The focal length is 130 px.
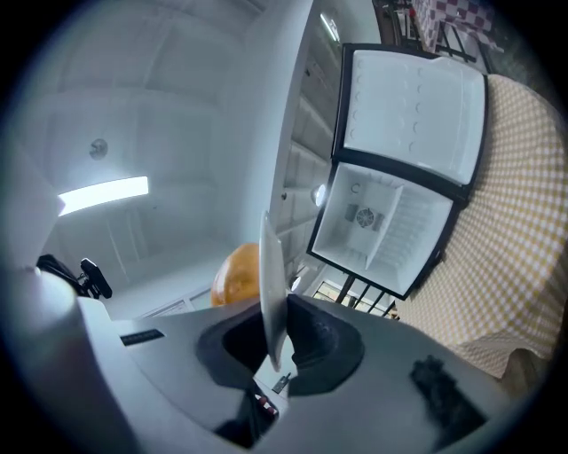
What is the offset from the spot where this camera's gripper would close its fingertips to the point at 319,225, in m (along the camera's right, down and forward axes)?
(0.170, -0.061, 0.533)

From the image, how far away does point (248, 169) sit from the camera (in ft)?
7.114

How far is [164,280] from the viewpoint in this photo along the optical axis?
5.560 feet

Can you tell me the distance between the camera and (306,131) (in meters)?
3.897

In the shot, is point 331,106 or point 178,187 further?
point 331,106

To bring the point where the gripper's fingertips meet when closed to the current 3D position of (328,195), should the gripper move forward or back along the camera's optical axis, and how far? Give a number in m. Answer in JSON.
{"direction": "forward", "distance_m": 0.480}

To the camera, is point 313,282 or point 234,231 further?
point 313,282

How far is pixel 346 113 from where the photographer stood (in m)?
0.389

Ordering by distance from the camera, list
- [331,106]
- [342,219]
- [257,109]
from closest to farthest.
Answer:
[342,219] → [257,109] → [331,106]

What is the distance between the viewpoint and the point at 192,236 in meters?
2.869

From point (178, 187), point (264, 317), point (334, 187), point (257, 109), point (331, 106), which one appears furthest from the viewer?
point (331, 106)

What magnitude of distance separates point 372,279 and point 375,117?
65.3 centimetres

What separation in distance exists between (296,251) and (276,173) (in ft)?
14.324

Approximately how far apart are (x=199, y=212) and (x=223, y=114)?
2.274m

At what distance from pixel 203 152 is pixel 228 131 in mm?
747

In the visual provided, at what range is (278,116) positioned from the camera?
163.3cm

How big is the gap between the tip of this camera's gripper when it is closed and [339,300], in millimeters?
2186

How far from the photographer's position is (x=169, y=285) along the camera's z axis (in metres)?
1.643

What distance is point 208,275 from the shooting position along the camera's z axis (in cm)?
210.1

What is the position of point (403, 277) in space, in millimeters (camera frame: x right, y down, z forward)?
(598, 253, 529)

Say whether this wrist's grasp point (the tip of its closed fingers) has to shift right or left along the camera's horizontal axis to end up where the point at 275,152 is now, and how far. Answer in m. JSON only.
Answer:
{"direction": "left", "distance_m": 0.139}

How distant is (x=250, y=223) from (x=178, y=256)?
66.79 inches

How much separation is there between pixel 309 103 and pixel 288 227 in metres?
4.426

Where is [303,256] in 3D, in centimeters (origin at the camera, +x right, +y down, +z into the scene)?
(80.8, 136.0, 607.9)

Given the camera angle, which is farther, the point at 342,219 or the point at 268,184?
the point at 268,184

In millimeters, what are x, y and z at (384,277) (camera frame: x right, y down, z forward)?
(490, 246, 552)

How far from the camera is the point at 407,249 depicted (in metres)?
0.585
